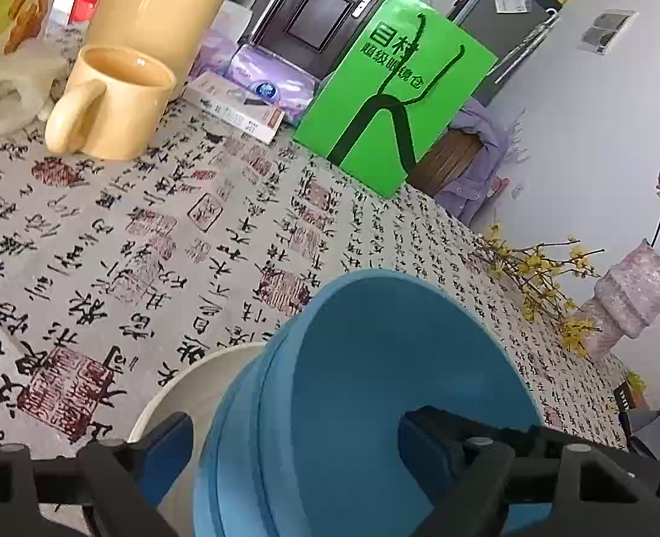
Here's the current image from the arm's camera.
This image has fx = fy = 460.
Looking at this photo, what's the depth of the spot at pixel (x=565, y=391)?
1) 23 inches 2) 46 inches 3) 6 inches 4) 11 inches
1) 23 inches

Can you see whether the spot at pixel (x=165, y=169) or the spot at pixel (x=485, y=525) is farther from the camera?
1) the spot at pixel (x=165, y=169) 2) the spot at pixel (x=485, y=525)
1) the spot at pixel (x=165, y=169)

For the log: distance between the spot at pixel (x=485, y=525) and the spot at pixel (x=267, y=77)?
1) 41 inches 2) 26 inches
2) 26 inches

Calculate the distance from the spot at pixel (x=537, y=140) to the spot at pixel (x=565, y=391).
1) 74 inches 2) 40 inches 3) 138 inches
1) 74 inches

